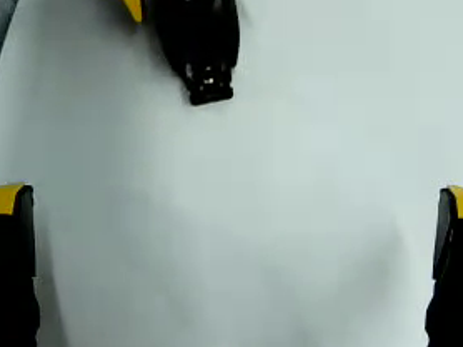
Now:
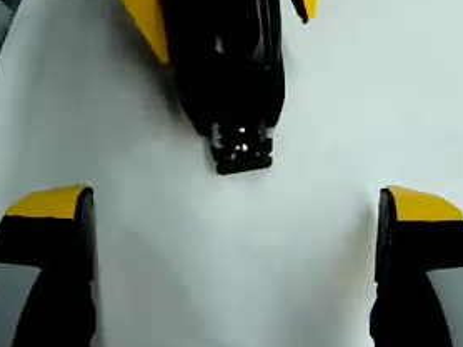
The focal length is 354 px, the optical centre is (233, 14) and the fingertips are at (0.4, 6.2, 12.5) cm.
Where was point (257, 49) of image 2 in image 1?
[216, 0]
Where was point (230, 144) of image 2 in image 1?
[199, 78]
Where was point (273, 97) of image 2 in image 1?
[232, 39]
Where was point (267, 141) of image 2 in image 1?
[227, 73]
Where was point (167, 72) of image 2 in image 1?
[149, 32]
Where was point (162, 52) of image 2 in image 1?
[136, 10]
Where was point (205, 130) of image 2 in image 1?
[180, 70]
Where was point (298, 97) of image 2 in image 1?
[255, 47]
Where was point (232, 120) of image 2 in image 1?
[200, 61]
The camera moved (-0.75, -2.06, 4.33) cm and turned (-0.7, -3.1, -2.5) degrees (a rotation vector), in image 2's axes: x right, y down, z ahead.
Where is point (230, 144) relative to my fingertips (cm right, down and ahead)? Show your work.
Same point in image 1: (199, 78)
Lens distortion: small
Corrected for the turn = (199, 78) rotated by (0.7, 3.1, 2.5) degrees = (216, 72)
Disparity in y = 72 - 144 = -72 px
Pixels from centre = 72 - 14 = 58 px
Depth = (focal length * move down - pixels from centre * move ahead) / disparity = (354 * (-2.06) - 58 * 4.33) / (-72) = (-729.24 - 251.14) / (-72) = -980.38 / (-72) = 13.6 cm
Right of the camera ~ -0.1 cm
Down from the camera ~ 5.2 cm
Offset = (right, down, depth) - fingertips = (-0.1, 5.2, 13.6) - (0.4, 6.2, 12.5) = (-0.5, -1.0, 1.1) cm
Between the fingers? maybe
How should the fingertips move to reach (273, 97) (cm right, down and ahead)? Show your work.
Same point in image 1: (232, 39)
Lens distortion: small
Corrected for the turn = (232, 39) rotated by (0.7, 3.1, 2.5) degrees = (250, 35)
Disparity in y = 35 - 97 = -62 px
Pixels from centre = 35 - 14 = 21 px
Depth = (focal length * move down - pixels from centre * move ahead) / disparity = (354 * (-2.06) - 21 * 4.33) / (-62) = (-729.24 - 90.93) / (-62) = -820.17 / (-62) = 13.2 cm
Right of the camera = (x - centre x) * depth / focal length = (273 - 233) * 13.2 / 354 = 1.5 cm
Down from the camera = (y - centre y) * depth / focal length = (97 - 14) * 13.2 / 354 = 3.1 cm
Offset = (right, down, depth) - fingertips = (1.5, 3.1, 13.2) - (0.4, 6.2, 12.5) = (1.1, -3.1, 0.7) cm
Between the fingers? no
